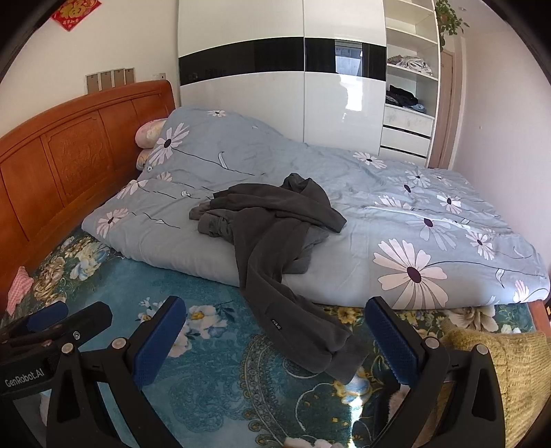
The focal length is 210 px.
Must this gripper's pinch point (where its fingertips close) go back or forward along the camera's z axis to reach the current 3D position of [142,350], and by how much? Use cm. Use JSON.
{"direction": "back", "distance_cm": 6.3}

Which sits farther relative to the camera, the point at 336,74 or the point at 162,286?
the point at 336,74

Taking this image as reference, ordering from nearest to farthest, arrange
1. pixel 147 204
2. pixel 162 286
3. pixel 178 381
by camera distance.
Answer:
pixel 178 381 < pixel 162 286 < pixel 147 204

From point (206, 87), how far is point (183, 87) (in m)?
0.197

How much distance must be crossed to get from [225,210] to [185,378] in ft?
1.373

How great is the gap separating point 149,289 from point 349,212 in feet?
1.999

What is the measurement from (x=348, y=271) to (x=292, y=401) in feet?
0.955

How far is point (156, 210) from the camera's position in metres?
0.617

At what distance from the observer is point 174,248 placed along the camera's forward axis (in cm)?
51.4

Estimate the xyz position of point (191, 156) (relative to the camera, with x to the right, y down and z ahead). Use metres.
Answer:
(-0.342, -0.329, 0.778)

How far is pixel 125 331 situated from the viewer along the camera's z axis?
36.8cm

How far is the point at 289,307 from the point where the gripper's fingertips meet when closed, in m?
0.230

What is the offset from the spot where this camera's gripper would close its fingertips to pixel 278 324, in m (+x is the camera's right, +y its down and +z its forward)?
(0.006, 0.113, 0.213)

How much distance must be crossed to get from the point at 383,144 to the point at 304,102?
2.035 ft

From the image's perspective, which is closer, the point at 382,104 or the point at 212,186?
the point at 212,186

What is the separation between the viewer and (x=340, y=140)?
127.8 centimetres

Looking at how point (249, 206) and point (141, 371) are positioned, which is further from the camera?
point (249, 206)

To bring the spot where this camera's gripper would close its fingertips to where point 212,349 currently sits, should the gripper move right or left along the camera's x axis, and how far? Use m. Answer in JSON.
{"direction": "left", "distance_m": 0.122}

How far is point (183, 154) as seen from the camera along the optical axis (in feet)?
2.539

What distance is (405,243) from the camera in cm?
50.2

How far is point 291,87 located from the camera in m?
1.120

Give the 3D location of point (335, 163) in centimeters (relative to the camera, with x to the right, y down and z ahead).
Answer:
(29.7, -35.8, 96.3)

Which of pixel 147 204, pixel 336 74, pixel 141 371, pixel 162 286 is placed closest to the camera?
pixel 141 371

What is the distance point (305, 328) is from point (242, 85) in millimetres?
1467

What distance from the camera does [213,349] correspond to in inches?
14.09

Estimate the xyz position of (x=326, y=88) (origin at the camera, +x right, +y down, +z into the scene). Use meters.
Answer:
(0.330, -0.949, 1.076)

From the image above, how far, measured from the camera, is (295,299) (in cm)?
38.6
